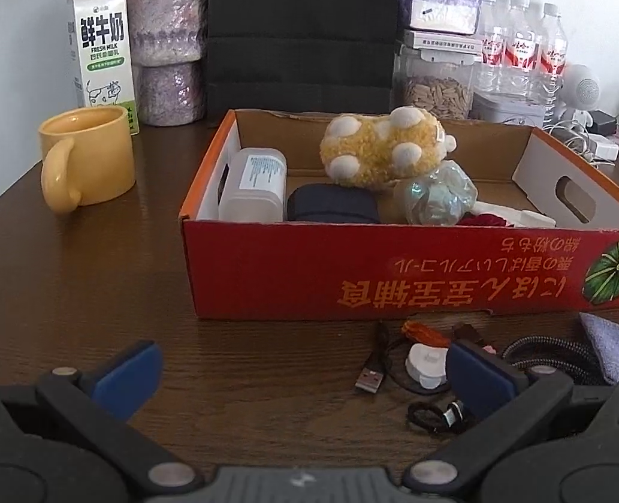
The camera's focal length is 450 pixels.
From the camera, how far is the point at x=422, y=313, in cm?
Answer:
Around 27 cm.
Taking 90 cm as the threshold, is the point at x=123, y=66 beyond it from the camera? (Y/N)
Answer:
N.
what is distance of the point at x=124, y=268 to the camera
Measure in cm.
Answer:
Around 31 cm.
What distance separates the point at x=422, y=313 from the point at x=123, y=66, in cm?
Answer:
Around 49 cm.
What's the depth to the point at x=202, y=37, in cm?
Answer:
Around 55 cm.
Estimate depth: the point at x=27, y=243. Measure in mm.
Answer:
Around 336 mm.
